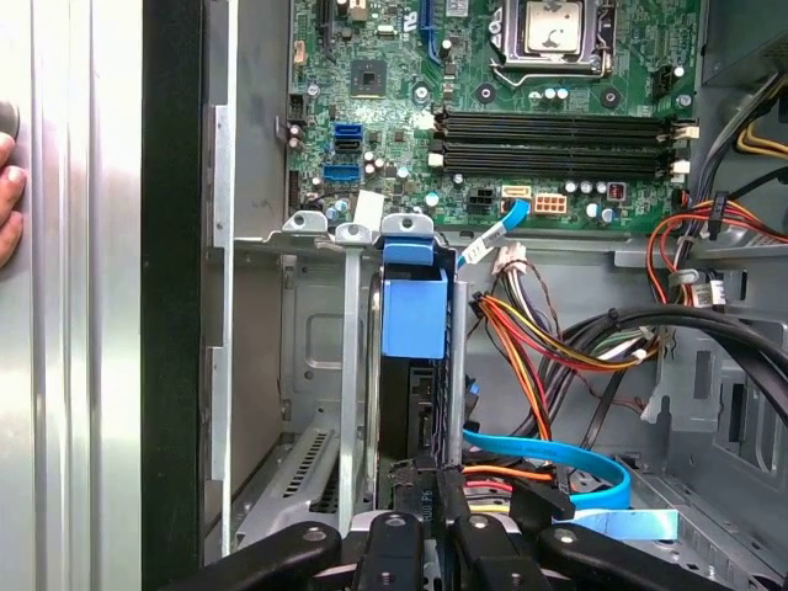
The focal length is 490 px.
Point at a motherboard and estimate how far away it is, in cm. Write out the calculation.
Location: (458, 110)
Edges: (289, 109), (691, 117)
Size in pixels = √((691 − 289)² + (117 − 109)²) = 402 px
Physical size ≈ 24.5 cm
Depth = focal length × physical size / size in pixels = 490 × 24.5 / 402 = 29.9 cm
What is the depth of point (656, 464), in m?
0.318
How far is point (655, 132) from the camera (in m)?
0.289
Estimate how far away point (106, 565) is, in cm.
34.4
